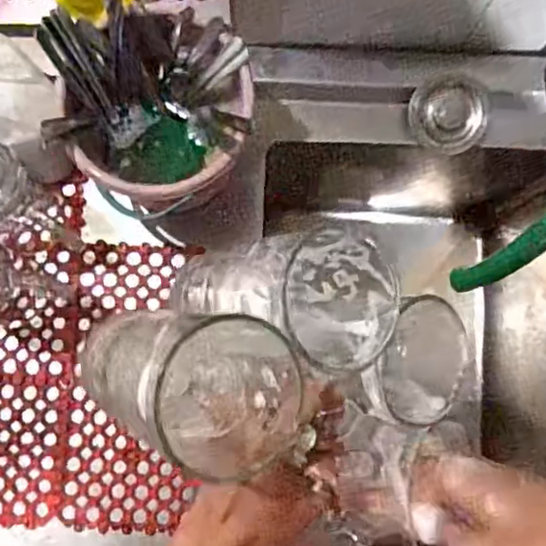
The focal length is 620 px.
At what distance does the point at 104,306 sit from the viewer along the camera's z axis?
66.1cm

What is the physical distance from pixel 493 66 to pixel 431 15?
0.272 ft

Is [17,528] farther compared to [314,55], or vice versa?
[314,55]

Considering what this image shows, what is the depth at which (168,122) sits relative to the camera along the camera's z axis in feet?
1.962

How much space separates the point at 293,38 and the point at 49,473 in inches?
21.22

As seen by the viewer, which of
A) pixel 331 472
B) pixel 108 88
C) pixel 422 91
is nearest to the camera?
pixel 331 472

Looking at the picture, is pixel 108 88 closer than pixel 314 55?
Yes

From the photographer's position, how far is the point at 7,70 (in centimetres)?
57.9

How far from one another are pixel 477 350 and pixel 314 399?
65.5 centimetres

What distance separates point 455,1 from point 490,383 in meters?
0.536

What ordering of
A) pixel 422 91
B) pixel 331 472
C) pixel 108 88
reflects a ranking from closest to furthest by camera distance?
pixel 331 472
pixel 108 88
pixel 422 91

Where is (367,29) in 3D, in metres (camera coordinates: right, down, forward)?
(0.101, -0.262, 0.690)

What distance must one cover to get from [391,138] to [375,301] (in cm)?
36.7

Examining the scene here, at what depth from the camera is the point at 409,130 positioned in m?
0.704

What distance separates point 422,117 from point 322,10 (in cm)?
15.9

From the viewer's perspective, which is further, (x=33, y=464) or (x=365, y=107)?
(x=365, y=107)

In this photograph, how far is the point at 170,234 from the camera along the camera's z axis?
67.0cm

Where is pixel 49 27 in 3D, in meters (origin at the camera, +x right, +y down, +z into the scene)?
(-0.187, -0.205, 0.523)

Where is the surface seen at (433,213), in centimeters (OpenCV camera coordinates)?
(25.7, -9.4, 100.9)

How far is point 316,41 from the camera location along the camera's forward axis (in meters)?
0.703

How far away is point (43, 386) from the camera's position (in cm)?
64.3

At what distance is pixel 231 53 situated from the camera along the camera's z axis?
56.3cm

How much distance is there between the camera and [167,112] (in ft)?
1.949
